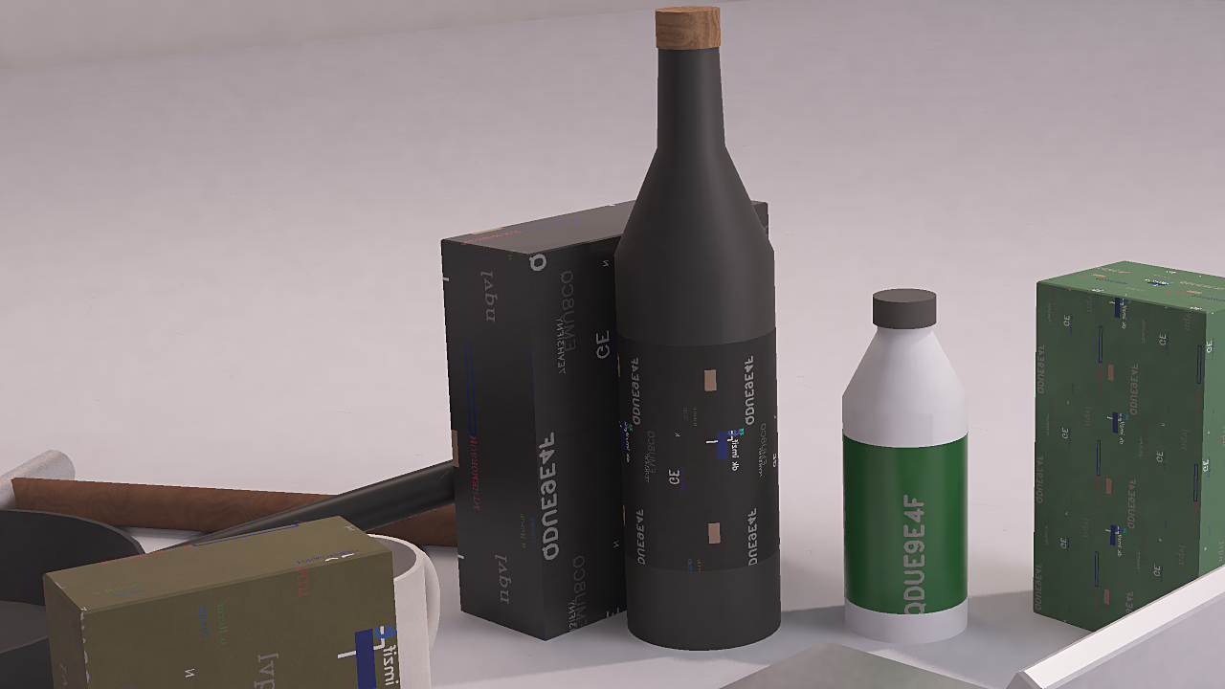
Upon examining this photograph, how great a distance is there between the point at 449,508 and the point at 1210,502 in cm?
41.5

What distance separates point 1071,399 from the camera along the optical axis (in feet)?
3.40

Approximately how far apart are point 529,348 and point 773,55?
8.340ft

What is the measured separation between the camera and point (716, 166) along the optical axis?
1016 millimetres

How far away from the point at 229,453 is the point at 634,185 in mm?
1014

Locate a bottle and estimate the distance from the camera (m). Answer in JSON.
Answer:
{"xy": [697, 371], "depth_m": 1.016}

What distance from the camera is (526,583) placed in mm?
1068

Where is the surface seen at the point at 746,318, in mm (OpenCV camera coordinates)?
(62, -12, 1017)

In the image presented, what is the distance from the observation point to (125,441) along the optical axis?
1.44 meters

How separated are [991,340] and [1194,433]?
2.112ft

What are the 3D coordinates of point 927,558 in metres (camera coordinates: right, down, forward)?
(0.149, 0.101, 1.038)

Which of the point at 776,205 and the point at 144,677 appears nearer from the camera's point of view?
the point at 144,677

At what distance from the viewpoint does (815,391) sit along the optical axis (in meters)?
1.50

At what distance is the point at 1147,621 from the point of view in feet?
1.79

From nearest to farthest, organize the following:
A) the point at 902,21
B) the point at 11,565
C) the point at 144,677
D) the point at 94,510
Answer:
the point at 144,677
the point at 11,565
the point at 94,510
the point at 902,21

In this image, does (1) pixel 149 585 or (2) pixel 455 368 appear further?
(2) pixel 455 368

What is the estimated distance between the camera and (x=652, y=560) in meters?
1.05

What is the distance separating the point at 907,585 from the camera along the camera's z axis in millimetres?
1040
